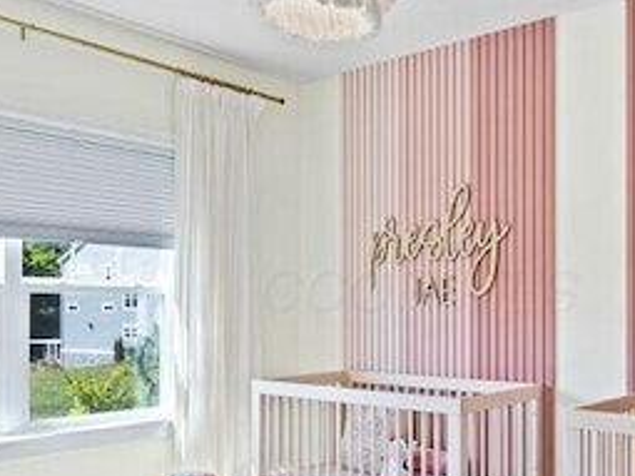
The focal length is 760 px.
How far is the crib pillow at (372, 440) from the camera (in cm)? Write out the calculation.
Endpoints: (368, 406), (368, 473)
Real size ~ 30.0 cm
Size in pixels = 473 - 406 = 67 px
Distance from the camera = focal length * real size / size in pixels = 760 * 30.0 / 67 = 340.3 cm
